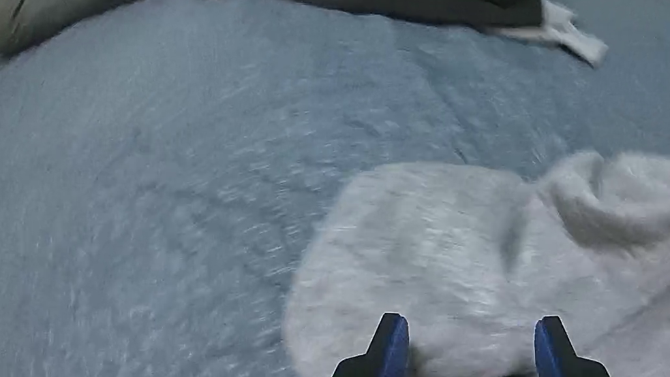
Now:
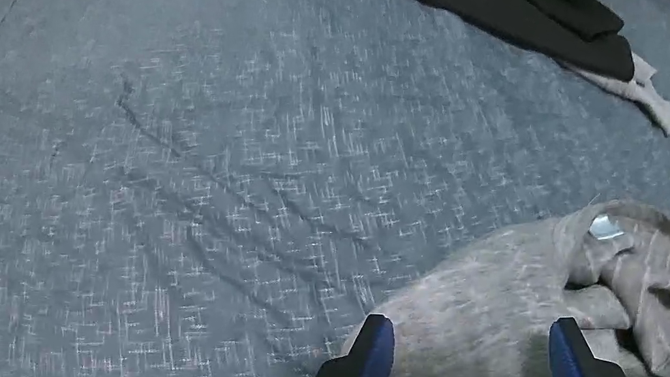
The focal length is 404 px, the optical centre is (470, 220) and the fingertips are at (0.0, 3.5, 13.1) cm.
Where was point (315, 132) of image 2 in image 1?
[277, 127]
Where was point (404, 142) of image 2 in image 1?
[343, 118]
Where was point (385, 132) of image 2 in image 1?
[328, 115]
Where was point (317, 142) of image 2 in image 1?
[279, 134]
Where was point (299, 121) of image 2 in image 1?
[265, 122]
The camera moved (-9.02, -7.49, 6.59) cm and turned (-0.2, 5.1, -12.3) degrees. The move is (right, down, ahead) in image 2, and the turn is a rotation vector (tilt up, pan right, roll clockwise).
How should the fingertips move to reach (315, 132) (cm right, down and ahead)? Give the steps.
Same point in image 1: (277, 127)
Lens distortion: too large to triangulate
Depth by eye: about 30.0 cm
Right of the camera: about -12.4 cm
Down from the camera: about -6.9 cm
From the fingertips = (right, down, depth) - fingertips = (-12.4, -6.9, 30.0) - (0.0, 3.5, 13.1) = (-12.4, -10.4, 16.9) cm
Between the fingers? no
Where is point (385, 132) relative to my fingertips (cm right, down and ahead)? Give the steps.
Same point in image 1: (328, 115)
Lens distortion: too large to triangulate
Depth by eye: about 32.4 cm
Right of the camera: about -7.1 cm
Down from the camera: about -7.2 cm
From the fingertips = (right, down, depth) - fingertips = (-7.1, -7.2, 32.4) - (0.0, 3.5, 13.1) = (-7.1, -10.7, 19.3) cm
Between the fingers? no
